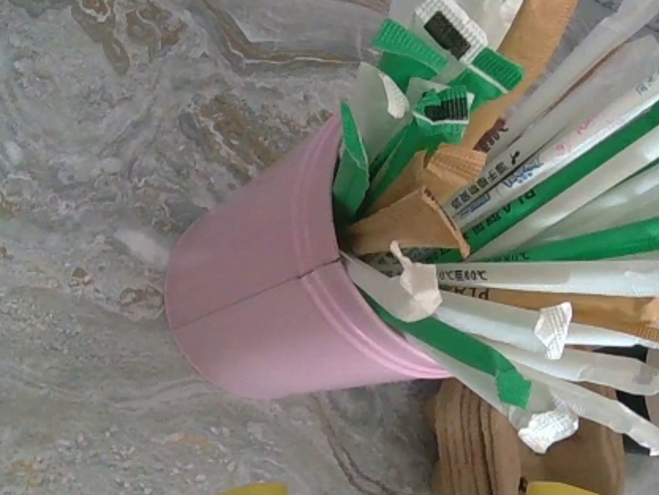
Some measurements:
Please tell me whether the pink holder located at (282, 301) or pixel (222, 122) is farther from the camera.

Pixel (222, 122)

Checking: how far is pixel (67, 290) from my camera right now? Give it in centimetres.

Roughly 28.9 cm

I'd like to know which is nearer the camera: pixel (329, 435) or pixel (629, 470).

Pixel (329, 435)

